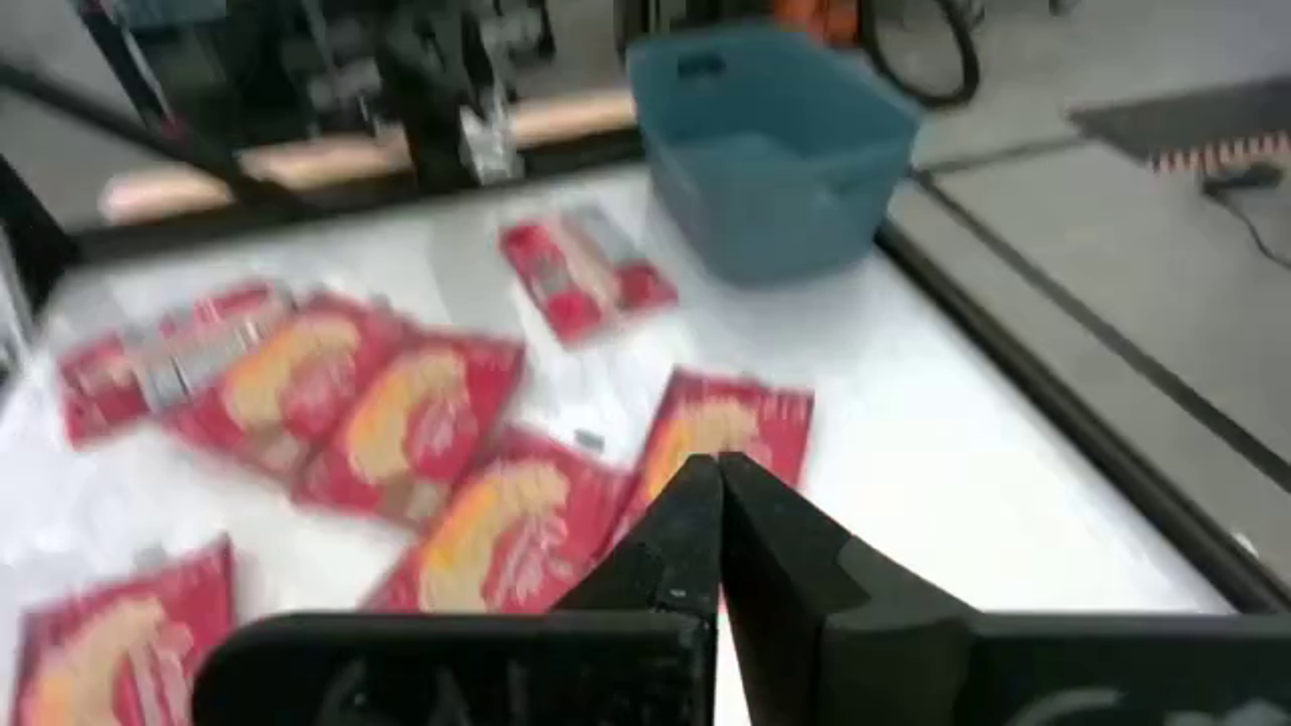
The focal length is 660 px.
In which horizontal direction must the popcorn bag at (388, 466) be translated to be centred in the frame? Right.
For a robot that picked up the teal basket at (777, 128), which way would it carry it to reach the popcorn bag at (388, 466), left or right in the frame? Left.
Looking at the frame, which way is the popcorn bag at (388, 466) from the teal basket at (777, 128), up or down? Down.
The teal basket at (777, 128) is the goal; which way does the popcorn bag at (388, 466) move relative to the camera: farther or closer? Farther.
